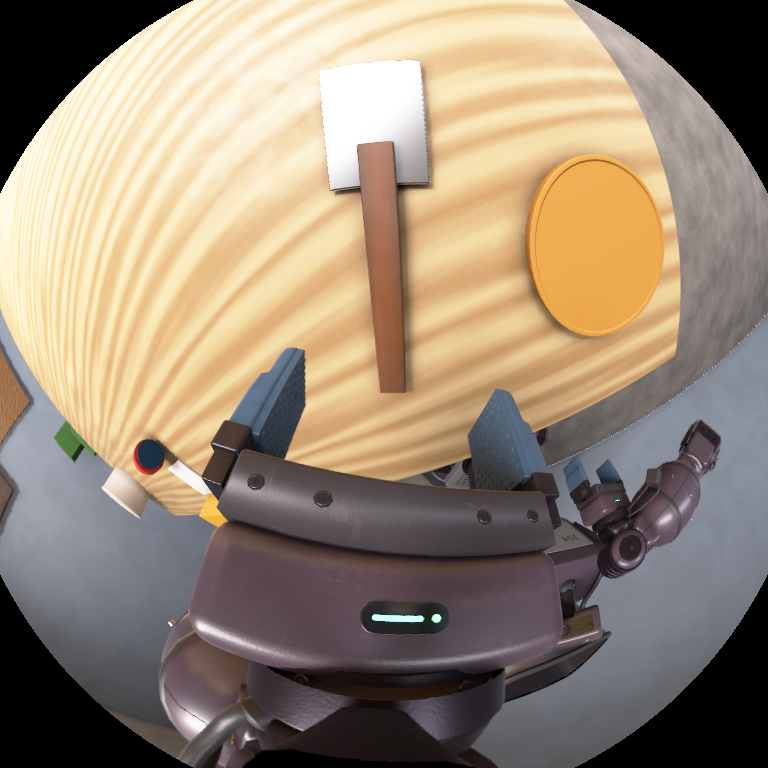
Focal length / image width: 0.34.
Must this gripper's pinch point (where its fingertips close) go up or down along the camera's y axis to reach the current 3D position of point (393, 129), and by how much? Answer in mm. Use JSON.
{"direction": "up", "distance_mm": 212}

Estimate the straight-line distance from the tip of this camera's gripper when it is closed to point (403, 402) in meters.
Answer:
0.199

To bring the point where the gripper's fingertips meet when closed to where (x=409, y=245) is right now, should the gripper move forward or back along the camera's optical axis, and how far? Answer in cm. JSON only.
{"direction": "forward", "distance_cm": 7.8}

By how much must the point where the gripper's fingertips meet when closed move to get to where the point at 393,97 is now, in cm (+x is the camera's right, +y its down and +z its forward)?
(0.1, -23.8, -1.6)

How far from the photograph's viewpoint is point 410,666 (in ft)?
0.095

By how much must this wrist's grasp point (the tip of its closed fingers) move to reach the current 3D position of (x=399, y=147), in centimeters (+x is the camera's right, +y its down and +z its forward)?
(0.6, -19.8, 1.5)

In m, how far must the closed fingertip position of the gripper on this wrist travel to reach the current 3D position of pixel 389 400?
0.198

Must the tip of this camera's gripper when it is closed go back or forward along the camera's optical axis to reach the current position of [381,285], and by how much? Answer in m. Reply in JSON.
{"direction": "forward", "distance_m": 0.091}

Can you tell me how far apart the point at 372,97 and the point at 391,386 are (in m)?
0.296

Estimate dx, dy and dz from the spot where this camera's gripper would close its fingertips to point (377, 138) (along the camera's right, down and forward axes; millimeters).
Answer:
(-12, -205, 11)

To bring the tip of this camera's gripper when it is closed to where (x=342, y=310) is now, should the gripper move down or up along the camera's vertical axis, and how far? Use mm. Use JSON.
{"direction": "up", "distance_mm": 82}

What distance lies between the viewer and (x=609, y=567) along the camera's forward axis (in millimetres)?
201

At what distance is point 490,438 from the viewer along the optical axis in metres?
0.116

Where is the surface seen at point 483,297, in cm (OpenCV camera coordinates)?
(9.9, -8.6, 23.4)

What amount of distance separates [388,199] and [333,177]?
0.171ft

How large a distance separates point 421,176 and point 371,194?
1.75 inches

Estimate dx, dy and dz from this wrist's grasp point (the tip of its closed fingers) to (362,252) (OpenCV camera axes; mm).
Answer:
(-26, -128, 85)

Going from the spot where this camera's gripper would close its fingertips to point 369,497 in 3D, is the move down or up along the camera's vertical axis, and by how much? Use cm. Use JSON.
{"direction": "down", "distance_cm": 2.1}

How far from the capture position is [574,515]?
1464 mm

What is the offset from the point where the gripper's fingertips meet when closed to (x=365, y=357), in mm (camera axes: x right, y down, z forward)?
(-27, -37, 159)
